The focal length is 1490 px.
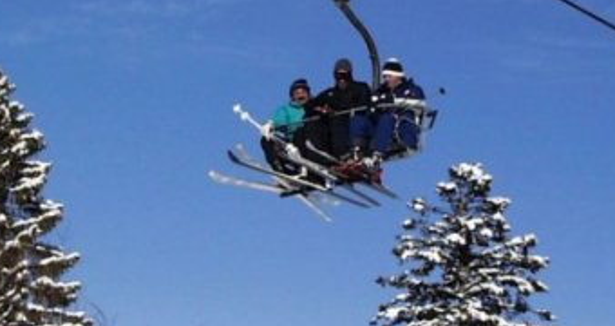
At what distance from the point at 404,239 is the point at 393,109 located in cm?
1958

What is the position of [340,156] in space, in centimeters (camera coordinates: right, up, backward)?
(36, 7, -1615)

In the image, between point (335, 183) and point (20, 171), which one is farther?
point (20, 171)

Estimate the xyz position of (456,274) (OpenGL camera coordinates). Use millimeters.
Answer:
(3529, -2630, -35220)

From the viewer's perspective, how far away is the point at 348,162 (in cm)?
1600

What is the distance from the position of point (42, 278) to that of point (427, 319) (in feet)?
31.9

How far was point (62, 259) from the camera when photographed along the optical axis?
30.7 meters

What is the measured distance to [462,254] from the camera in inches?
1399

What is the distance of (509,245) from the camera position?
3561 cm

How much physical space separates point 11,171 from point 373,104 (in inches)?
663

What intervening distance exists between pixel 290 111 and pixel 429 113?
1.63 m

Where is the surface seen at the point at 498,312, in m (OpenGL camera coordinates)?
(4.50, -3.52, -35.09)

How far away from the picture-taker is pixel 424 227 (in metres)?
35.5

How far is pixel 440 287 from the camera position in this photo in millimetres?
35027

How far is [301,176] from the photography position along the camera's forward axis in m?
16.5

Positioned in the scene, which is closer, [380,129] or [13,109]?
[380,129]

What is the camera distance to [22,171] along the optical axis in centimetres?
3163

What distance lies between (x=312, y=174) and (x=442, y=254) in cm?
1914

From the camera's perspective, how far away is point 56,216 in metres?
31.0

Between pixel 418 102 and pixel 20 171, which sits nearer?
pixel 418 102

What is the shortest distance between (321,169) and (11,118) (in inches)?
691
